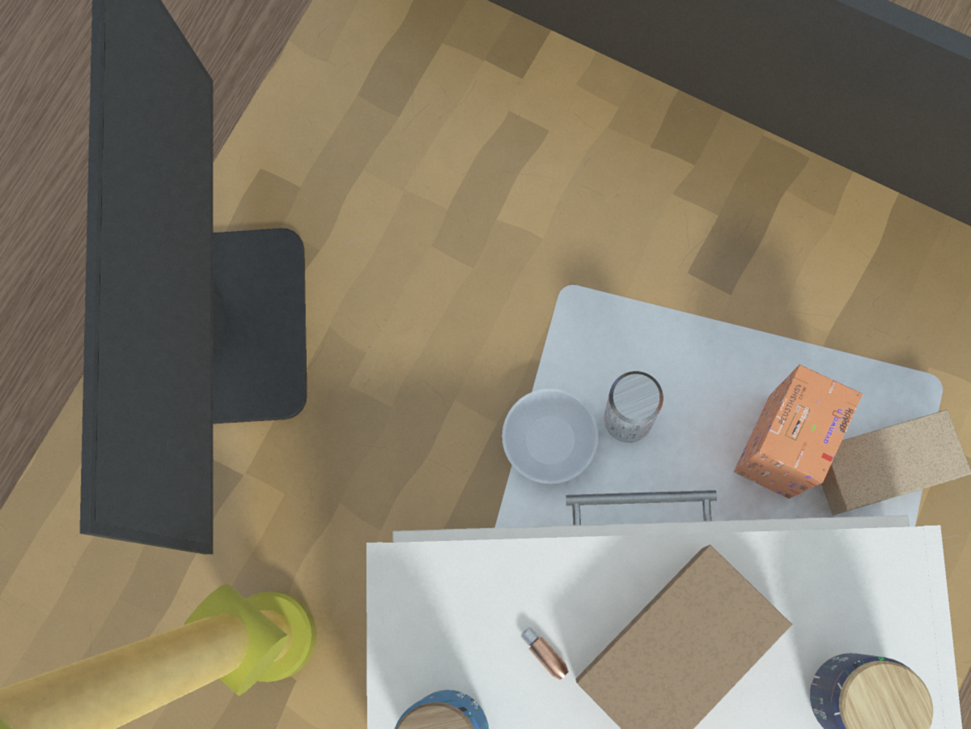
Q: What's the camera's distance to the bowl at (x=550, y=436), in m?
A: about 1.27 meters
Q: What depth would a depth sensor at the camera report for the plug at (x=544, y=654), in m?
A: about 1.04 meters
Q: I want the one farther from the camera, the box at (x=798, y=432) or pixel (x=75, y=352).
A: pixel (x=75, y=352)
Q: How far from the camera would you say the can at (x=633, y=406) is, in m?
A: about 1.14 meters
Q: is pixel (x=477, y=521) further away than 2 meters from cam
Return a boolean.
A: false
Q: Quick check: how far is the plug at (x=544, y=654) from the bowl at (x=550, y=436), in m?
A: about 0.29 meters
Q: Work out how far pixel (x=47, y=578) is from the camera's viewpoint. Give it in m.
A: about 1.27 meters
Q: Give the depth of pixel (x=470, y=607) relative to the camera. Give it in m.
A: about 1.07 meters
